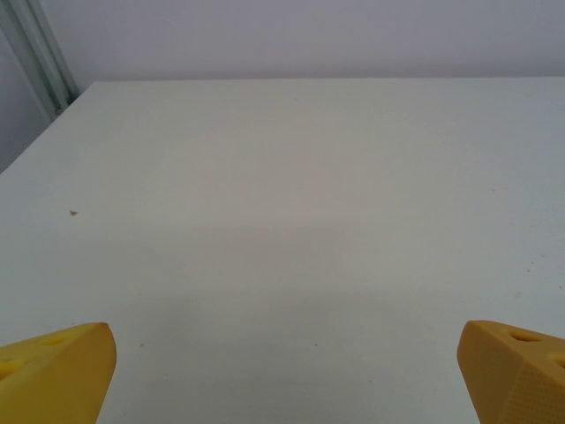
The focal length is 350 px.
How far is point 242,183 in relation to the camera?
0.279 meters

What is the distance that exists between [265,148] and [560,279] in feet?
0.768

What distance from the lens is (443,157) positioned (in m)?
0.302

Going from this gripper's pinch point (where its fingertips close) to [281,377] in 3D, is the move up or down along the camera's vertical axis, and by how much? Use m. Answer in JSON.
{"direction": "down", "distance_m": 0.047}

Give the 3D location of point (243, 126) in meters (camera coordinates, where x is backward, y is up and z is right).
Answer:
(-0.342, 0.084, -0.036)

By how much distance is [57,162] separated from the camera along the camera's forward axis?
0.300 meters

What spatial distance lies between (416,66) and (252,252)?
32.1cm

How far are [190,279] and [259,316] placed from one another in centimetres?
5.0

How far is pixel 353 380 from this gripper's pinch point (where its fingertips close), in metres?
0.095

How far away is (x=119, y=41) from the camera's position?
1.316 ft

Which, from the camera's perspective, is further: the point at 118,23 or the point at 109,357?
the point at 118,23

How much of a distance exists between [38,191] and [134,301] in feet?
0.476

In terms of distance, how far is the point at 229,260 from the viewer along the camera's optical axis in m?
0.223

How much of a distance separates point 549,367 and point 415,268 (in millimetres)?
155

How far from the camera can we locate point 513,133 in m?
0.328

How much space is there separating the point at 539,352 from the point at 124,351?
0.586ft

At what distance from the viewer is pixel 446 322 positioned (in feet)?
0.620

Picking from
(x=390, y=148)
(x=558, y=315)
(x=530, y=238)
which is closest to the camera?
(x=558, y=315)

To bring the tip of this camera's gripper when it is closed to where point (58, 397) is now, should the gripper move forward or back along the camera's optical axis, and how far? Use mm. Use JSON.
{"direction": "back", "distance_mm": 21}

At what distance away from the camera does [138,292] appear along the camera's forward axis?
206 mm

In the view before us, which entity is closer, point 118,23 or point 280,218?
point 280,218

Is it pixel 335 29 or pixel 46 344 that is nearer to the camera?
pixel 46 344

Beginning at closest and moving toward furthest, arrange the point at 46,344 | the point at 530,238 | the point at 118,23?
the point at 46,344
the point at 530,238
the point at 118,23

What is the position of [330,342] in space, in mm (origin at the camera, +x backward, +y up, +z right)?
(-182, -69, 27)

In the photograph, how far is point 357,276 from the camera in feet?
0.698

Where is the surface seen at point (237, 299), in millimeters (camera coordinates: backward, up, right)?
(-202, -51, -25)

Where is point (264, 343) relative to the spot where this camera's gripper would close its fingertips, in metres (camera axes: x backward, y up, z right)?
(-0.090, -0.035, -0.010)
